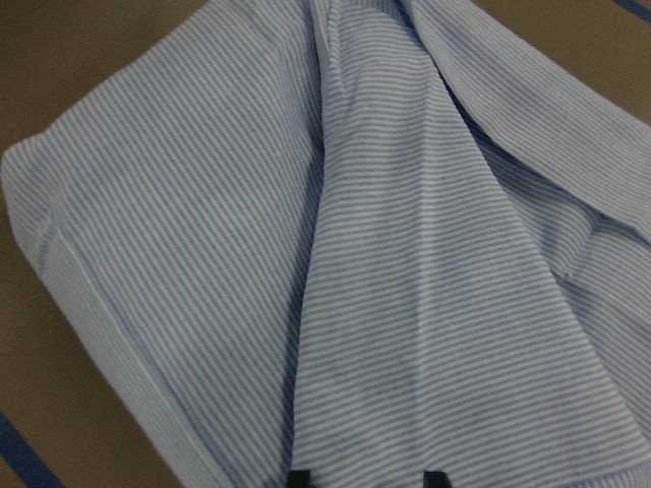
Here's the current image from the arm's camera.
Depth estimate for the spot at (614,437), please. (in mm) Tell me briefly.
Roughly 168 mm from the viewpoint.
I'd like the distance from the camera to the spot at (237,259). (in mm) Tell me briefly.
About 170 mm from the camera.
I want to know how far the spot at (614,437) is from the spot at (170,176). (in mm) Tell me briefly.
~188 mm
